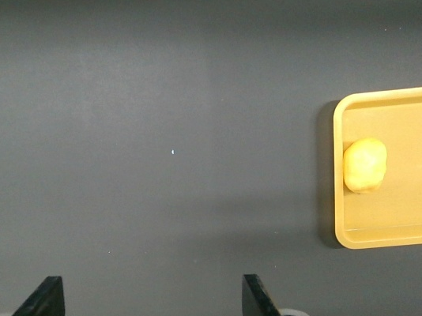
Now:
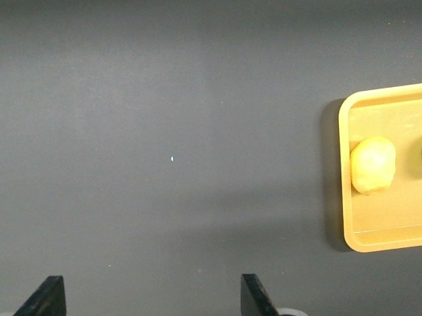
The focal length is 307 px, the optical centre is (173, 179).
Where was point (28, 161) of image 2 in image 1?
[36, 149]
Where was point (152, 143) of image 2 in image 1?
[154, 136]
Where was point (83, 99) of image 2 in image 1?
[90, 92]
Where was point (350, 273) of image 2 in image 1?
[340, 269]
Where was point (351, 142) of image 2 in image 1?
[344, 142]
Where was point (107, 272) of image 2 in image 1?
[106, 258]
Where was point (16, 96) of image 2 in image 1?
[27, 87]
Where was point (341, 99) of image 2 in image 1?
[337, 101]
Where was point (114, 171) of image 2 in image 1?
[117, 161]
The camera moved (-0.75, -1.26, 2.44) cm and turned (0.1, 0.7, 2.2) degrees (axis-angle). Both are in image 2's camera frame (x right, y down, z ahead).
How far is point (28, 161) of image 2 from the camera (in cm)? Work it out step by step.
Match in image 1: (36, 149)
Lens distortion: small
Without the rotation = (36, 149) rotated by (-0.1, -0.7, -2.2) degrees = (30, 155)
Shift in y = 155 − 161 = -6 px, too small to triangulate
Estimated depth ≈ 51.8 cm
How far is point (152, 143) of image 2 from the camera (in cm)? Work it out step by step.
Match in image 1: (154, 136)
Lens distortion: small
Without the rotation = (154, 136) rotated by (-0.1, -0.7, -2.2) degrees = (149, 137)
Shift in y = 137 − 143 = -6 px, too small to triangulate
Estimated depth ≈ 51.4 cm
